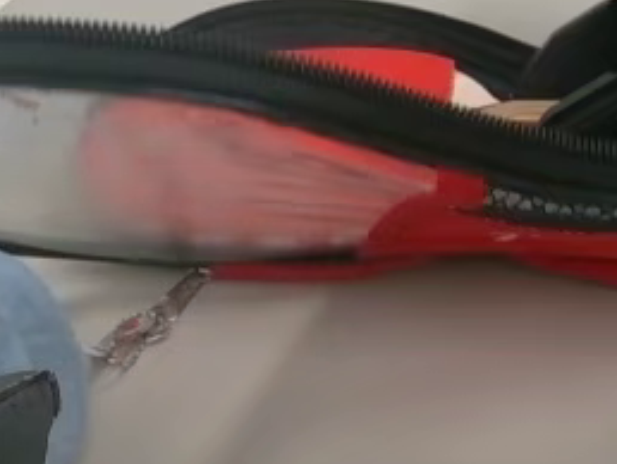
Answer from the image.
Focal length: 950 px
[request] How much distance separates the camera from the surface at column 32, row 281?
[reply] about 28.0 cm
[request] What's the camera's distance to the surface at column 417, row 151?
[reply] about 21.1 cm
[request] Which is nearer to us in this shot, the surface at column 295, row 388 or the surface at column 199, row 104?
[reply] the surface at column 199, row 104
[request] Out of the surface at column 343, row 269 and the surface at column 271, row 194, which one is the farther away?
[reply] the surface at column 343, row 269
[request] Camera-to-surface at column 491, row 96 range?
[reply] about 39.6 cm
[request] How far is the surface at column 295, row 388 to the surface at column 491, row 96?
[reply] about 15.9 cm
